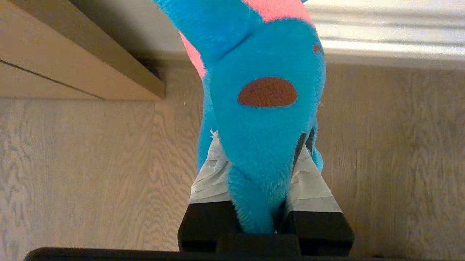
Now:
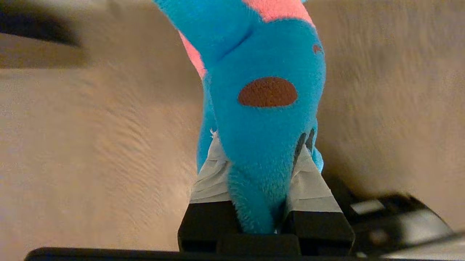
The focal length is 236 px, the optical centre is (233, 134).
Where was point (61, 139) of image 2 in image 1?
[124, 160]
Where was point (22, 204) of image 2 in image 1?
[71, 216]
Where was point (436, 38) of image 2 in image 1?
out of view
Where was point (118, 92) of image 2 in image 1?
[183, 126]
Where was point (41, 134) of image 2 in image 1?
[111, 152]
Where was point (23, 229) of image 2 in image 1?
[62, 242]
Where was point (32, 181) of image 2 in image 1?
[88, 194]
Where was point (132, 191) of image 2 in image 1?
[169, 227]
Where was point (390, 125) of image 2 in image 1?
out of view
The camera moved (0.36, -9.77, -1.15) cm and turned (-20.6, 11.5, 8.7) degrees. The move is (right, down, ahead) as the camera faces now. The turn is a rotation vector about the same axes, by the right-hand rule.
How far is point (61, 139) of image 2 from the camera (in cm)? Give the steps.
Same point in image 1: (124, 160)
Lens distortion: small
Corrected for the turn = (124, 160) rotated by (20.6, -11.5, -8.7) degrees = (57, 95)
Shift in y = 95 - 139 = -44 px
Pixels from centre = 95 - 134 = -39 px
Depth = (focal length * move down - pixels from centre * move ahead) / shift = (236 * (-9.77) - (-39) * (-1.15)) / (-44) = (-2305.72 - 44.85) / (-44) = -2350.57 / (-44) = 53.4 cm
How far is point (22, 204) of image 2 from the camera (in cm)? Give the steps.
Same point in image 1: (71, 216)
Lens distortion: small
Corrected for the turn = (71, 216) rotated by (20.6, -11.5, -8.7) degrees = (17, 163)
Shift in y = 163 - 204 = -41 px
Pixels from centre = 163 - 134 = 29 px
Depth = (focal length * move down - pixels from centre * move ahead) / shift = (236 * (-9.77) - 29 * (-1.15)) / (-41) = (-2305.72 - (-33.35)) / (-41) = -2272.37 / (-41) = 55.4 cm
